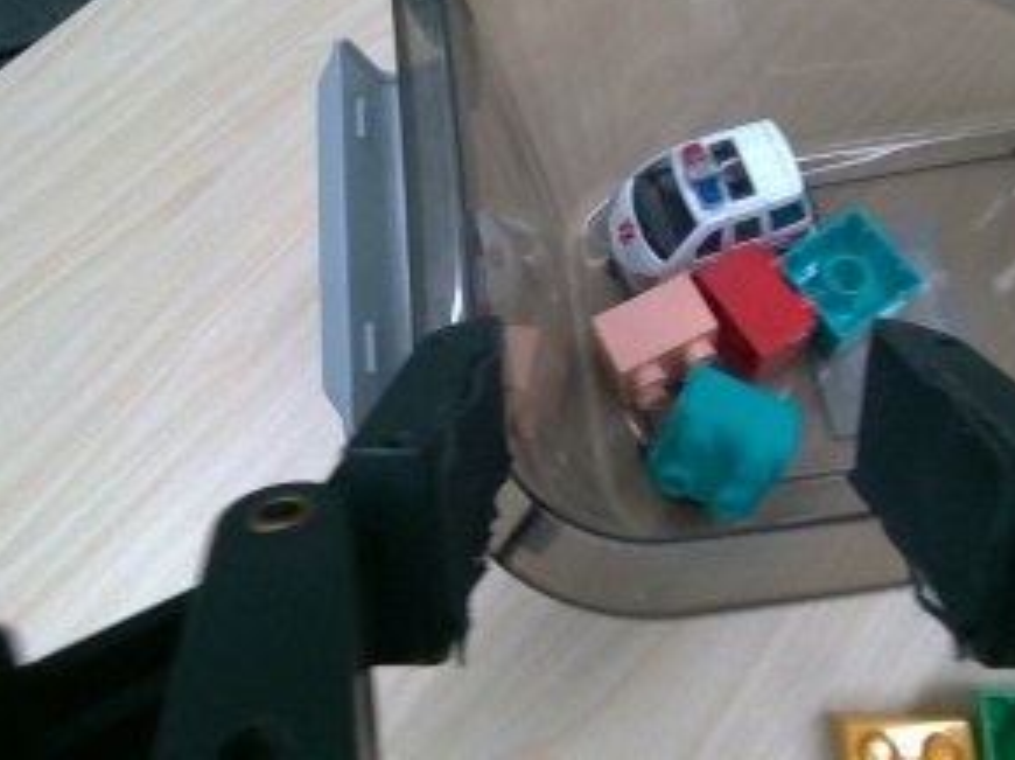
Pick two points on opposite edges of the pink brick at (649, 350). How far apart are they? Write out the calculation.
Real size ≈ 3.2 cm
Endpoints: (611, 370), (711, 319)
Size in pixels = sqrt((711 - 611)^2 + (370 - 319)^2) = 112 px
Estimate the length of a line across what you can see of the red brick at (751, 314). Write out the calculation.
Real size ≈ 2.5 cm
Endpoints: (718, 331), (797, 292)
Size in pixels = sqrt((797 - 718)^2 + (331 - 292)^2) = 88 px
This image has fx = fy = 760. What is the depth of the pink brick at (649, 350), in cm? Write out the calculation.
Depth = focal length * real size / size in pixels = 760 * 3.2 / 112 = 21.7 cm
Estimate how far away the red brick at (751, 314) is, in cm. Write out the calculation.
Depth = focal length * real size / size in pixels = 760 * 2.5 / 88 = 21.6 cm
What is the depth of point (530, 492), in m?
0.097
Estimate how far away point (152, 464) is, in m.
0.250
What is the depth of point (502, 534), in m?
0.106
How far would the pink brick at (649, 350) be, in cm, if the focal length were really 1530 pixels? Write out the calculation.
Depth = focal length * real size / size in pixels = 1530 * 3.2 / 112 = 43.7 cm
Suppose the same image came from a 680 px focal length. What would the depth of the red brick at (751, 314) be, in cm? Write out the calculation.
Depth = focal length * real size / size in pixels = 680 * 2.5 / 88 = 19.3 cm
